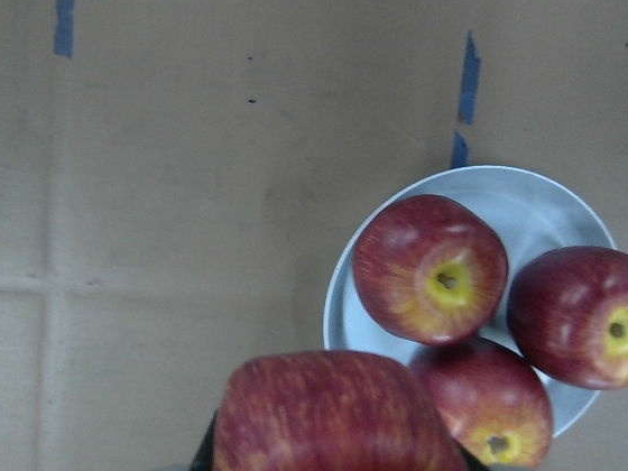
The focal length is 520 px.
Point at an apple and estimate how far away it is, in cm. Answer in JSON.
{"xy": [333, 432], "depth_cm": 11.2}
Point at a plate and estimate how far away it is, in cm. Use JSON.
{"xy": [533, 212], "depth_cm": 31.5}
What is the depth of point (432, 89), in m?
0.307
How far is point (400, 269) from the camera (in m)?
0.249
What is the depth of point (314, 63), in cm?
30.1
